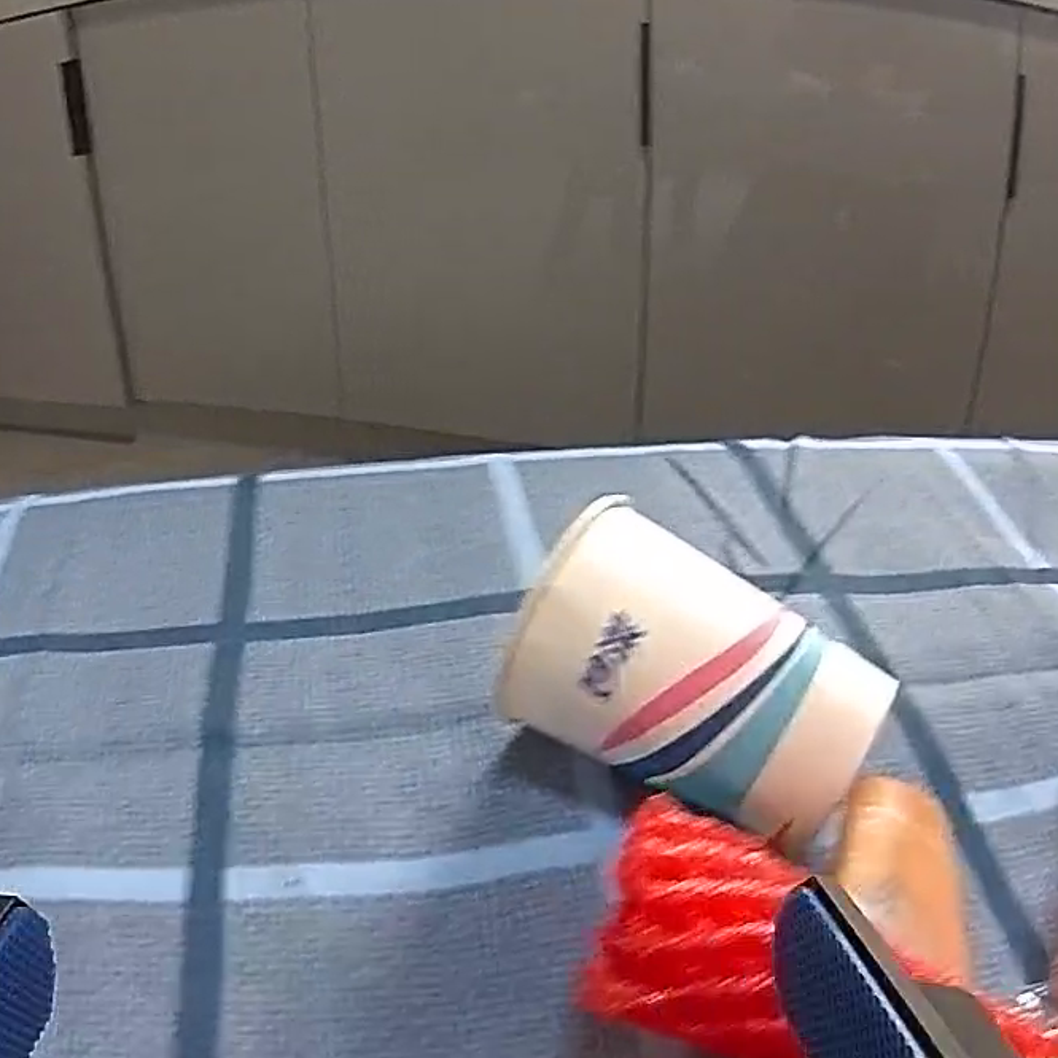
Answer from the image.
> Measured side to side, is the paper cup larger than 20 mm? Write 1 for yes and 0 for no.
1
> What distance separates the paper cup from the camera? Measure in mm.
220 mm
